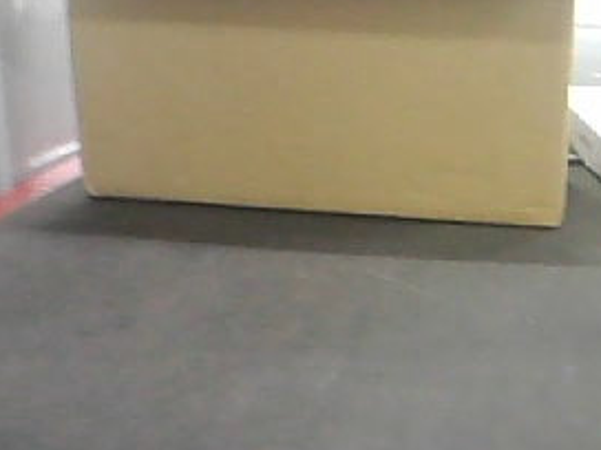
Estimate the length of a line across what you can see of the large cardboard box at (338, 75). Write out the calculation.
Real size ≈ 45.2 cm
Edge pixels: (73, 61), (565, 88)
Apparent size = √((565 − 73)² + (88 − 61)²) = 493 px
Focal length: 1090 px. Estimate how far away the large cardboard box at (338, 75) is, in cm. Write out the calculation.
Depth = focal length × real size / apparent size = 1090 × 45.2 / 493 = 99.9 cm
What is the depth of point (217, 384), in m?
0.641
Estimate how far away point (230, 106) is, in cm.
100.5
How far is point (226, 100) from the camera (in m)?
1.003
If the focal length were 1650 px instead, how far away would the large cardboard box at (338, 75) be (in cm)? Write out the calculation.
Depth = focal length × real size / apparent size = 1650 × 45.2 / 493 = 151.3 cm
